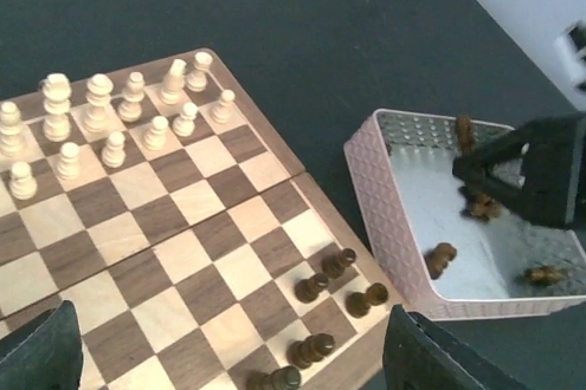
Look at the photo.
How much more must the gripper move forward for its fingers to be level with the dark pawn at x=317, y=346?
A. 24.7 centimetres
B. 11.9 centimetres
B.
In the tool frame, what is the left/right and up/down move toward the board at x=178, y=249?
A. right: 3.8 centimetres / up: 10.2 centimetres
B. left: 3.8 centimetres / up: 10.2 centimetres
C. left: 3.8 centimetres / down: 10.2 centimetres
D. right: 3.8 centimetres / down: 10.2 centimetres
C.
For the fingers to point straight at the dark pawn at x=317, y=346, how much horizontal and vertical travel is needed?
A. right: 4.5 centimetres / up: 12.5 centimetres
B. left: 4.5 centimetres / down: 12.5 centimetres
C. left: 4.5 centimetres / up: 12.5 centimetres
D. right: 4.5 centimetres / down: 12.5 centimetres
D.
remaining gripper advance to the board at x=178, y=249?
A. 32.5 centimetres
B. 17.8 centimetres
B.
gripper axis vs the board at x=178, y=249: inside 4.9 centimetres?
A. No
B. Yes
A.
